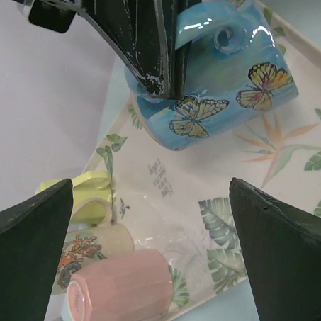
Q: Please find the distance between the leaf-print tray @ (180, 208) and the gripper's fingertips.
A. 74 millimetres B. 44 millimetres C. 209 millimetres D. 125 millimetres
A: C
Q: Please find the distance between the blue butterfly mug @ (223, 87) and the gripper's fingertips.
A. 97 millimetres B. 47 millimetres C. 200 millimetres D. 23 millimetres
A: A
